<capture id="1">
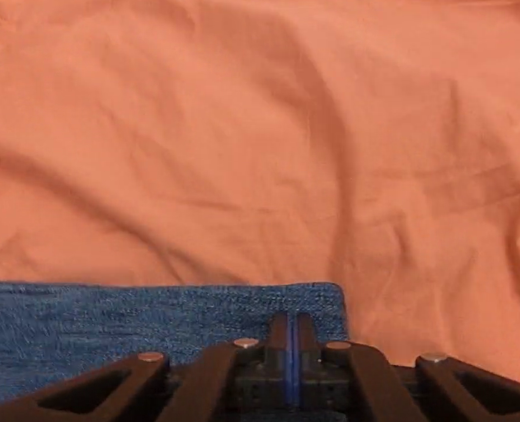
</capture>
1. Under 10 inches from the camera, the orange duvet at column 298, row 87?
yes
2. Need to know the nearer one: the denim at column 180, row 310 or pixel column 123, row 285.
Going with the denim at column 180, row 310.
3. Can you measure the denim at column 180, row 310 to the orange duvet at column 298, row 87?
Around 5.0 inches, point to point.
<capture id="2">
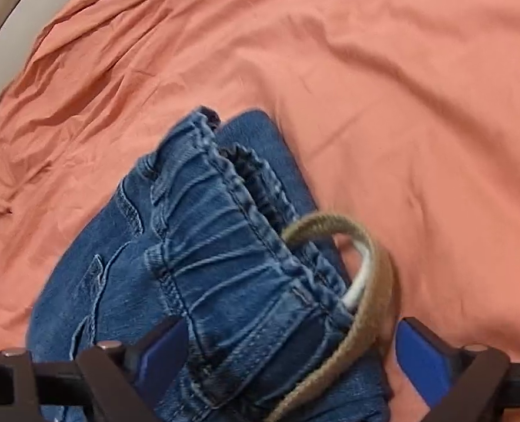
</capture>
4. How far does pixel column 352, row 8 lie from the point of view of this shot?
The depth is 11.3 inches.
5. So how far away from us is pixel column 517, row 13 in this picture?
Looks like 7.0 inches.
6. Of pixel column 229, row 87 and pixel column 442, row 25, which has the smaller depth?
The nearer one is pixel column 442, row 25.
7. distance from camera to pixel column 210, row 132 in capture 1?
The camera is 8.0 inches from pixel column 210, row 132 in capture 1.
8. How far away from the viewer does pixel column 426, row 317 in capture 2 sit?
The depth is 5.9 inches.
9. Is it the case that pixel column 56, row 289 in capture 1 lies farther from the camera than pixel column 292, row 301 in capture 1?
yes
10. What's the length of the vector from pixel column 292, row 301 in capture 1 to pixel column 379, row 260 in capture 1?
About 1.4 inches, straight-line.
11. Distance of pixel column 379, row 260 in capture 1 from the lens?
5.8 inches or so.
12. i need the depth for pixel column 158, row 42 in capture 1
About 10.3 inches from the camera.
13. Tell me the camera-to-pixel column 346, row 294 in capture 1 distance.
5.6 inches from the camera.
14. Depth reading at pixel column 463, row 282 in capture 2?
5.6 inches.
